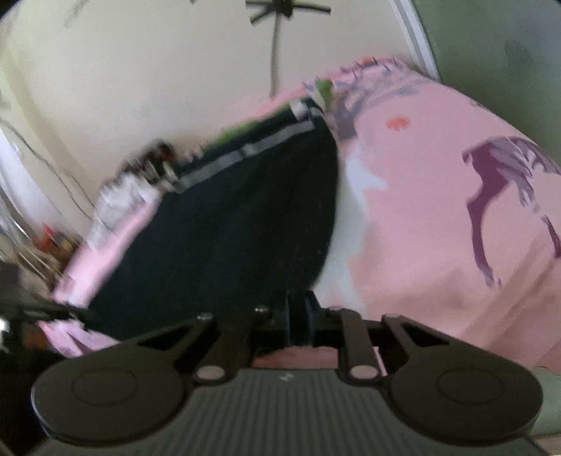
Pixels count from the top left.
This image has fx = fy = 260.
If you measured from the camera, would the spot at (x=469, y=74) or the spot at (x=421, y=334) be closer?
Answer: the spot at (x=421, y=334)
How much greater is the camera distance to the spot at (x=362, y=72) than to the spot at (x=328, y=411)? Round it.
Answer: 19 inches
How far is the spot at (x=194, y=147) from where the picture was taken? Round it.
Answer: 30 inches
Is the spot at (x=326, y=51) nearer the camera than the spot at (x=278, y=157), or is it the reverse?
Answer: the spot at (x=278, y=157)
